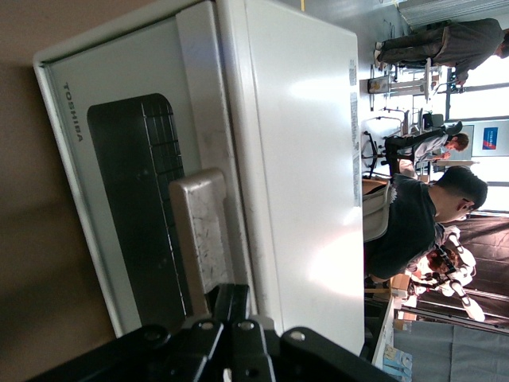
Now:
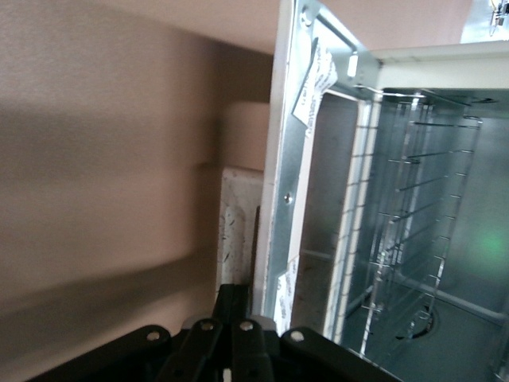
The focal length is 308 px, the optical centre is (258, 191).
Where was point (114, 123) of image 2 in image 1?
out of view
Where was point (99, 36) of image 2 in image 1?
out of view
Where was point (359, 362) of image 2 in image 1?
on the gripper
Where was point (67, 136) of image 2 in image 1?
out of view
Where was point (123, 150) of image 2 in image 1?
out of view
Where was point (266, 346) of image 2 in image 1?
on the gripper
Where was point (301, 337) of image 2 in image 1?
on the gripper
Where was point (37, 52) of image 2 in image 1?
out of view
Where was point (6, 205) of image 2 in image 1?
out of view
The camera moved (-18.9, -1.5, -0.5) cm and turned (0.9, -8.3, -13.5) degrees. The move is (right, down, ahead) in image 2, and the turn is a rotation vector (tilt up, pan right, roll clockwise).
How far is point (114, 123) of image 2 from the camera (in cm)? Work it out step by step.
In image 1: out of view, so can't triangulate
Estimated depth ≈ 14.8 cm
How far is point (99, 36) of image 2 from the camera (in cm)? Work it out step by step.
In image 1: out of view, so can't triangulate
Estimated depth ≈ 13.5 cm
